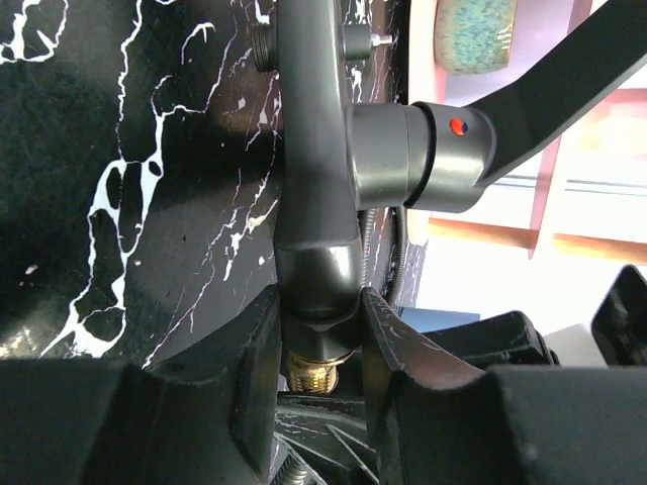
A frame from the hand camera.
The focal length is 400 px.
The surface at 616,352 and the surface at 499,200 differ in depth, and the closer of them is the surface at 616,352.
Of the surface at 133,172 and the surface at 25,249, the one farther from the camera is the surface at 133,172.
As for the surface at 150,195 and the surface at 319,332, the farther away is the surface at 150,195.
